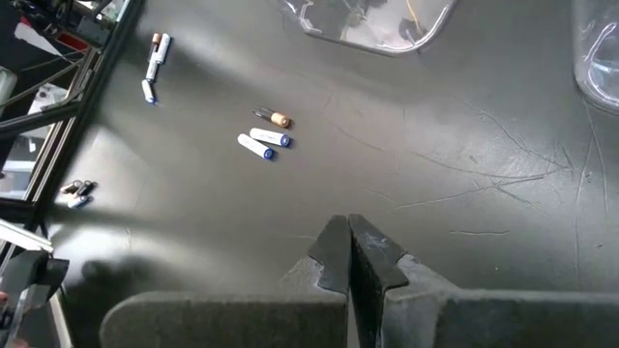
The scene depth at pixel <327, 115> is 0.268m.
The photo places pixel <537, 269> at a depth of 0.166m.
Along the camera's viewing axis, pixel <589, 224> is 0.159m out.
